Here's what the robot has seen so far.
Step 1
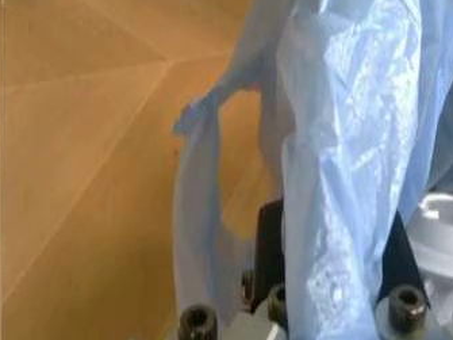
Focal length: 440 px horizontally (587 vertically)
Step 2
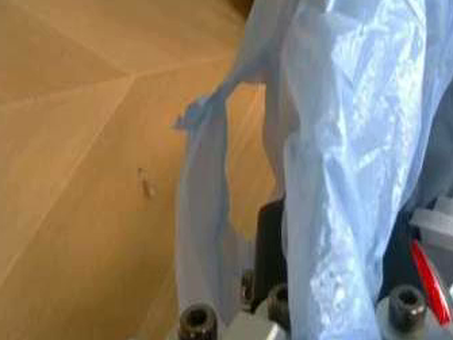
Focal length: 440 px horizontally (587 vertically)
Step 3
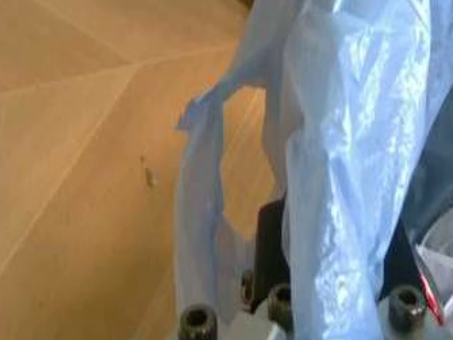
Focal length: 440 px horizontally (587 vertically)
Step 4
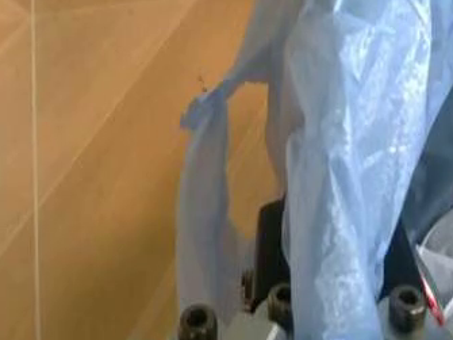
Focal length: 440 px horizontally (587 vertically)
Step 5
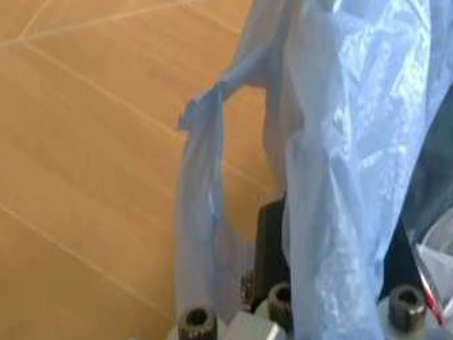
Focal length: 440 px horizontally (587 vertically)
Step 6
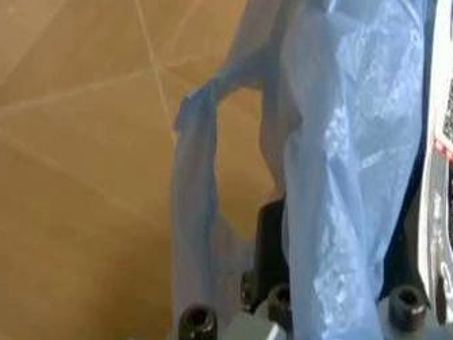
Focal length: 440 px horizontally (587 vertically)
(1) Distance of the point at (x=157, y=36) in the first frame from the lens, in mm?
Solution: 596 mm
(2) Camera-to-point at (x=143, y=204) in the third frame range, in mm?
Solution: 495 mm
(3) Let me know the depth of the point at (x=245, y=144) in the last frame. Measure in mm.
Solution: 545 mm
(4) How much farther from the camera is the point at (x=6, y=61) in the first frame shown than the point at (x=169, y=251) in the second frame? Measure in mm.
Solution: 79 mm
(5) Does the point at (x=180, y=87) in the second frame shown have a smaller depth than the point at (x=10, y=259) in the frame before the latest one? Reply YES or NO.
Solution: NO
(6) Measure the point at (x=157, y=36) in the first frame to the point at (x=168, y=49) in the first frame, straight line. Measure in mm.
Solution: 21 mm
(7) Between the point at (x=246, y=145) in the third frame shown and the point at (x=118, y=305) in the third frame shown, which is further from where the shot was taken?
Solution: The point at (x=246, y=145) in the third frame shown
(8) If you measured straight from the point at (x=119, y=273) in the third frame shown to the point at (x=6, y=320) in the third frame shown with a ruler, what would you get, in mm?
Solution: 106 mm
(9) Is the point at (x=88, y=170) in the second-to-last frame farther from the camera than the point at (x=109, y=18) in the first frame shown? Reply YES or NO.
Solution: NO
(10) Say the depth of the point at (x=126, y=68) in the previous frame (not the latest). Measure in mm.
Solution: 554 mm
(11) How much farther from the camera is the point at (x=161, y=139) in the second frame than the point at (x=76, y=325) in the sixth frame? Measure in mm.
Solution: 85 mm
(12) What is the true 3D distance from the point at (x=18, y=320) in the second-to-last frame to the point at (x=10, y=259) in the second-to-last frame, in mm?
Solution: 49 mm
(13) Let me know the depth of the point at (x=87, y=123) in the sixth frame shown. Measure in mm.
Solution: 545 mm
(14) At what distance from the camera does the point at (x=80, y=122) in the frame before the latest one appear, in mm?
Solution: 524 mm
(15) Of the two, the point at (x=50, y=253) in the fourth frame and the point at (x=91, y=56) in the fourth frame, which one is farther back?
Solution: The point at (x=91, y=56) in the fourth frame
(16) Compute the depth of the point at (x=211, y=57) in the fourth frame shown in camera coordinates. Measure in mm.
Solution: 559 mm
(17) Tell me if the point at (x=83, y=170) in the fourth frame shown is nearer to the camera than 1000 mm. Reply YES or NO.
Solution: YES
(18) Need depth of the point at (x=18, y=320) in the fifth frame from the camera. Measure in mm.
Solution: 442 mm
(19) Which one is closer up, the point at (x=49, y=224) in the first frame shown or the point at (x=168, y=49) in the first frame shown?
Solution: The point at (x=49, y=224) in the first frame shown
